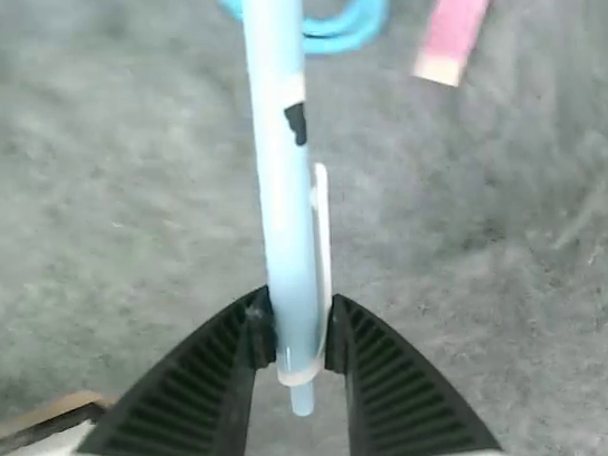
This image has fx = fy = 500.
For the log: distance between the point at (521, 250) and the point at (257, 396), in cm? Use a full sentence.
Taking depth into account, the point at (521, 250) and the point at (257, 396) are 13.4 centimetres apart.
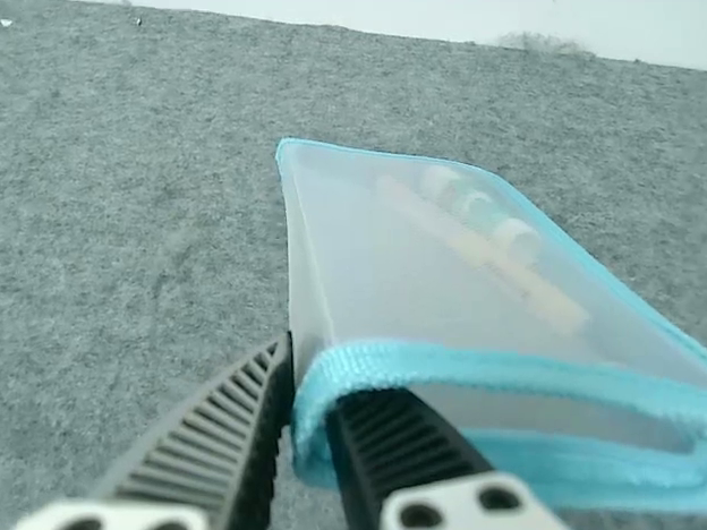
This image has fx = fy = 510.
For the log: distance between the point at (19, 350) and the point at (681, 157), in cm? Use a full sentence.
Taking depth into account, the point at (19, 350) and the point at (681, 157) are 33.9 centimetres apart.
